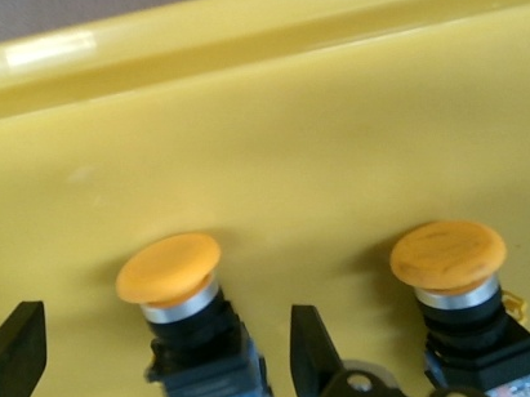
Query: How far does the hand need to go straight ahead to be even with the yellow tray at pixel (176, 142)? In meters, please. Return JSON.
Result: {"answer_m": 0.035}
